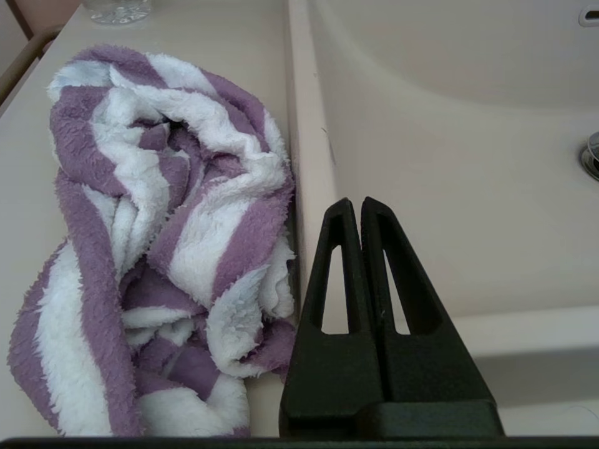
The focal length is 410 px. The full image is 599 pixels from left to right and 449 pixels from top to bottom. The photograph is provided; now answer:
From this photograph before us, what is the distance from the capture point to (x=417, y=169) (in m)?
0.359

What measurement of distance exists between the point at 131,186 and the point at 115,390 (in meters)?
0.091

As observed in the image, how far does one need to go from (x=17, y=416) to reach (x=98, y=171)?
110 mm

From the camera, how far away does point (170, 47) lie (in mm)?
396

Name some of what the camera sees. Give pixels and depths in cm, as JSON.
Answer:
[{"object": "crumpled purple-and-white striped terry towel", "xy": [158, 244], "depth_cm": 18.0}]

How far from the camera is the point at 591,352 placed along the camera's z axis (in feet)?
0.434

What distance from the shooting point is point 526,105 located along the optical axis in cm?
41.3

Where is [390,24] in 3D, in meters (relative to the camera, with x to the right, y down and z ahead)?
(0.085, -0.187, 0.374)

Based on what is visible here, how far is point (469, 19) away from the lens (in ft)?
1.219

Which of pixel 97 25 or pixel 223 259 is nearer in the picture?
pixel 223 259

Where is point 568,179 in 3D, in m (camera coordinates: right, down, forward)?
(0.244, -0.041, 0.354)

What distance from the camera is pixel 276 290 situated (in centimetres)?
17.0

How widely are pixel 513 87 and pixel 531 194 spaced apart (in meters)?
0.132

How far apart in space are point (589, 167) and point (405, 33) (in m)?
0.213

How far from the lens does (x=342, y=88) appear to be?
36.0cm

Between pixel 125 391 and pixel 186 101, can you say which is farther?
pixel 186 101

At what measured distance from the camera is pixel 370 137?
0.367 m

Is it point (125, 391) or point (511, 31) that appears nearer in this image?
point (125, 391)
